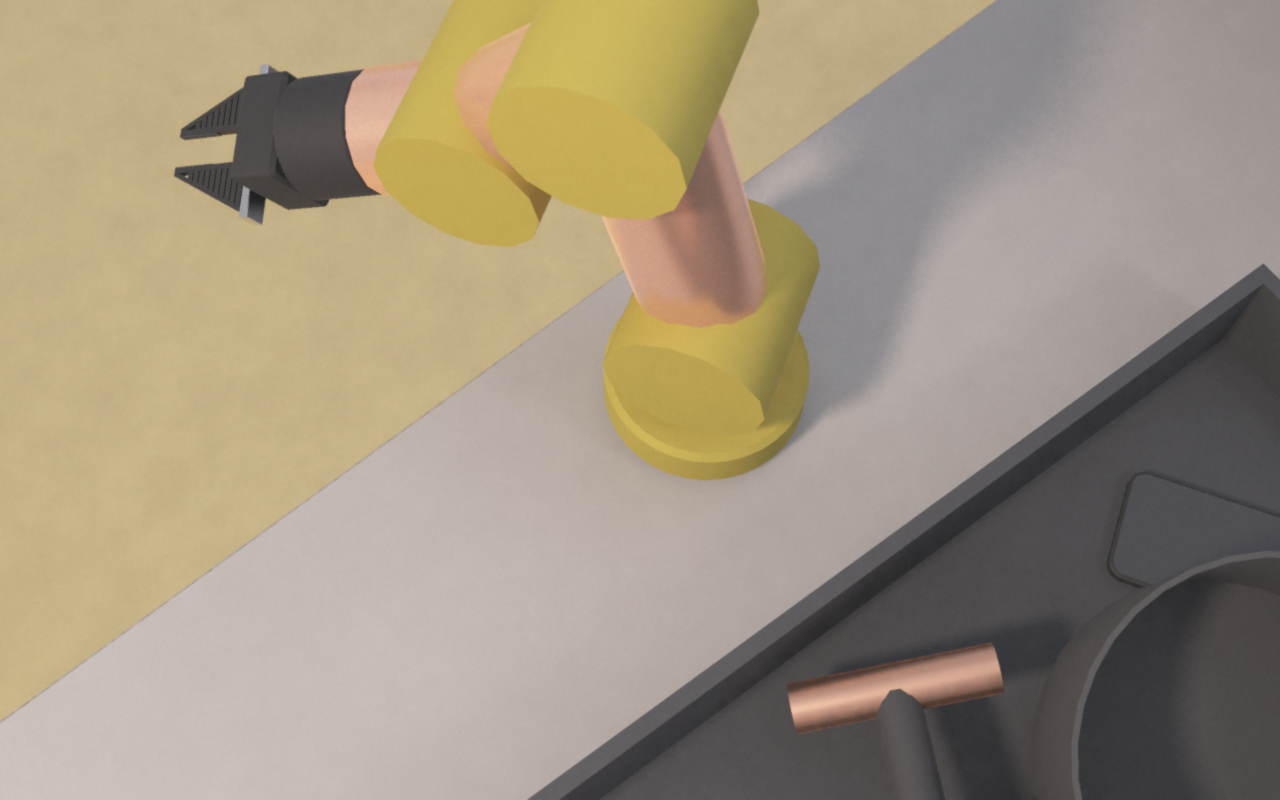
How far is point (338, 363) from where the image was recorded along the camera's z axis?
1.863 m

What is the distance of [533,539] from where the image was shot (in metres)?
0.960

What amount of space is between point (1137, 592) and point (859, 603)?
160 mm

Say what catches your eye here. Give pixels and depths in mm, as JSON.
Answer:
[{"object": "hammer", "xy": [899, 707], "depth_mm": 850}]

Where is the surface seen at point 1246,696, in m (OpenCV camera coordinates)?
(0.320, 0.157, 0.867)

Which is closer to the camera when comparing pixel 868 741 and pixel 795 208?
pixel 868 741

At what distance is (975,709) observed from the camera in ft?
3.012

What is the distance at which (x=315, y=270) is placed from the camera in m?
1.913

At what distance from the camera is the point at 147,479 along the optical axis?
5.904ft

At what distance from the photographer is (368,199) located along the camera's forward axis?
195.5 centimetres

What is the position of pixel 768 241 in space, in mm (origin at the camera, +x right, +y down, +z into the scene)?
(69, -86, 886)

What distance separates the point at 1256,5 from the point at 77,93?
1.424 metres

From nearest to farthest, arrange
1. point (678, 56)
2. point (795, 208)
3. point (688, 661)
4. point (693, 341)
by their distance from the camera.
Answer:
point (678, 56) → point (693, 341) → point (688, 661) → point (795, 208)

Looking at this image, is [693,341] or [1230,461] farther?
[1230,461]

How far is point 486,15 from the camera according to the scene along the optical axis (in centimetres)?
85.2

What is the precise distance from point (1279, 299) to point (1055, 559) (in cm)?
19.8

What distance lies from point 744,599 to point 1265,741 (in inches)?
11.35

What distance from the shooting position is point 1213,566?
0.771 m
